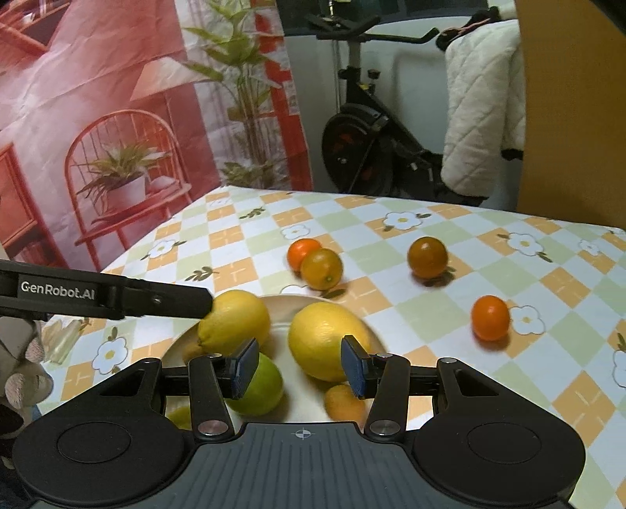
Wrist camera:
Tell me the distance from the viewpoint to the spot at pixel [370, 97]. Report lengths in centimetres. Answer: 102.0 centimetres.
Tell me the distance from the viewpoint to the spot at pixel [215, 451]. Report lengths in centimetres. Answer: 5.0 centimetres.
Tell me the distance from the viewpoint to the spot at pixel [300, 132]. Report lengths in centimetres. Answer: 109.1 centimetres.
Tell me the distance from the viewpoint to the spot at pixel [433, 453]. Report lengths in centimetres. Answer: 4.4 centimetres.
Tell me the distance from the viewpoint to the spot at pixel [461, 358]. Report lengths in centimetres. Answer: 20.8 centimetres.
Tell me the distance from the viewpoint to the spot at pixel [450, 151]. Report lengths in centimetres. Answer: 67.0 centimetres.
